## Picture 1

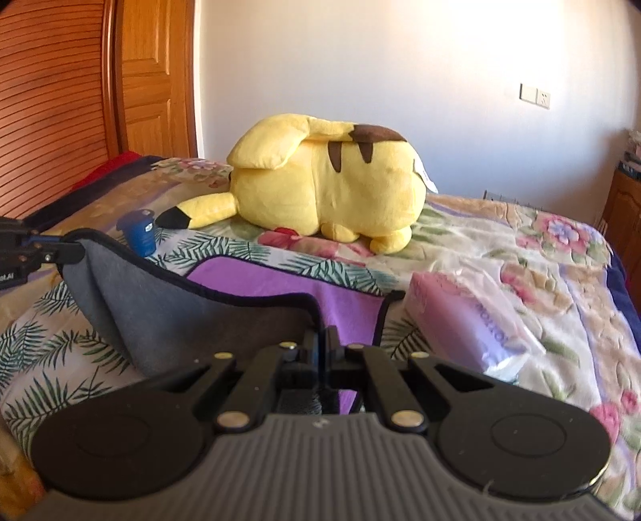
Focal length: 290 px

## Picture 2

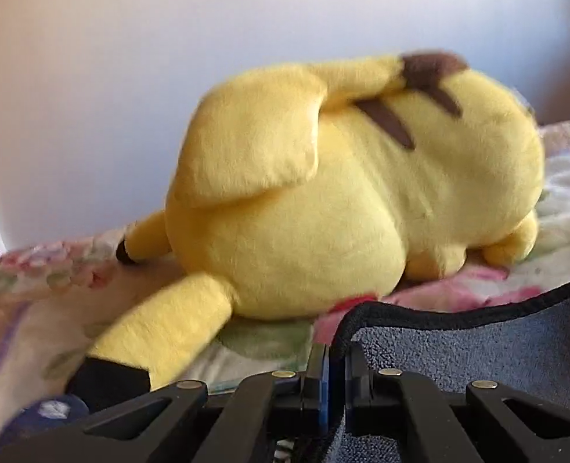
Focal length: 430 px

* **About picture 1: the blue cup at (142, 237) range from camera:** 412 millimeters
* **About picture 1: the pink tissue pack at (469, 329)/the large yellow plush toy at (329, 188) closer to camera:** The pink tissue pack
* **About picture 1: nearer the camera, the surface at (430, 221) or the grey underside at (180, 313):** The grey underside at (180, 313)
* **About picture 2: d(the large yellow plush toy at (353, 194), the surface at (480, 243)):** 144 millimeters
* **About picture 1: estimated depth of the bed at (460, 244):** 548 millimeters
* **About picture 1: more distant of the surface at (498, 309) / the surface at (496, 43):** The surface at (496, 43)
